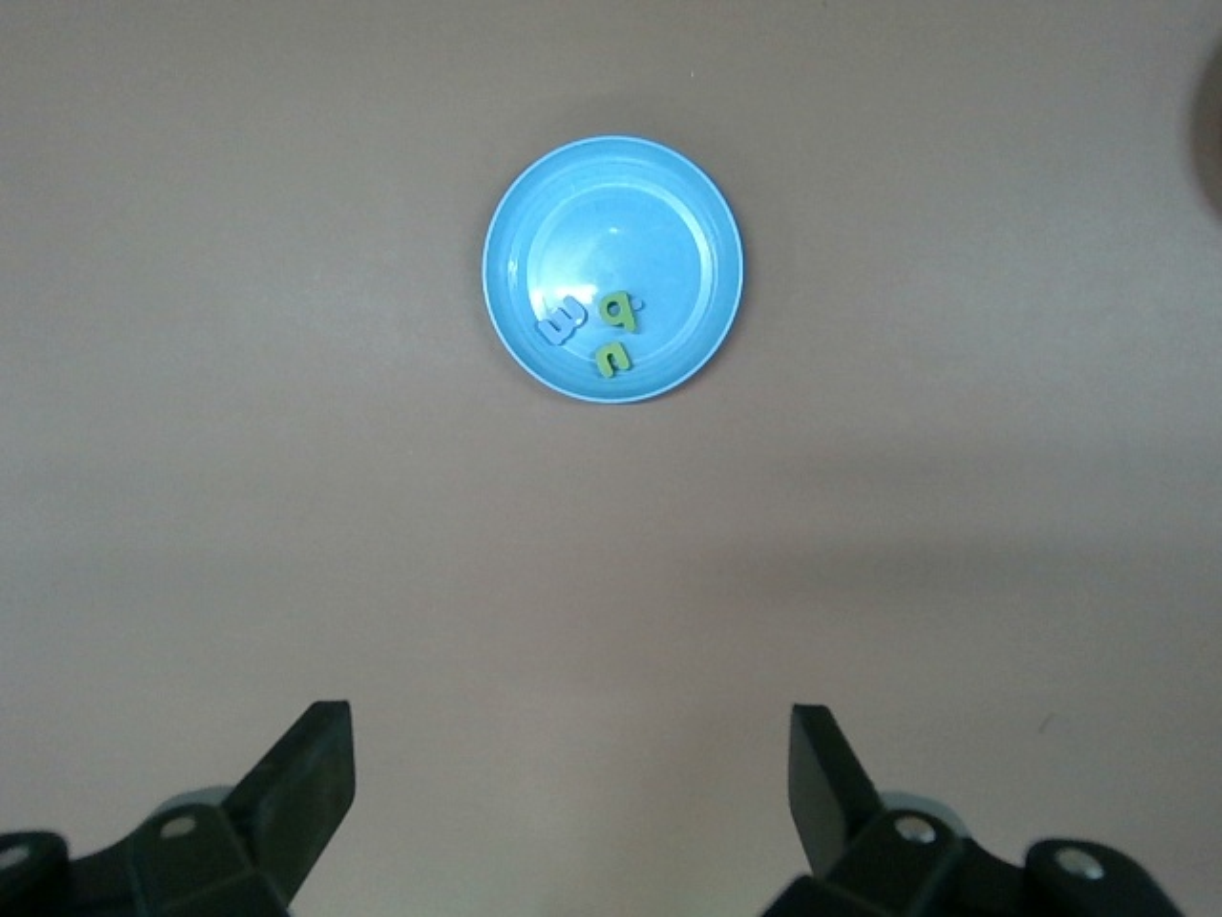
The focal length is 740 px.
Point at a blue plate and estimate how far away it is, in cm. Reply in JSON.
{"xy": [613, 249], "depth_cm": 57.9}
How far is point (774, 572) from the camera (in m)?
0.613
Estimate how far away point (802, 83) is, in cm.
56.1
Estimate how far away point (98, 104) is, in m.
0.591
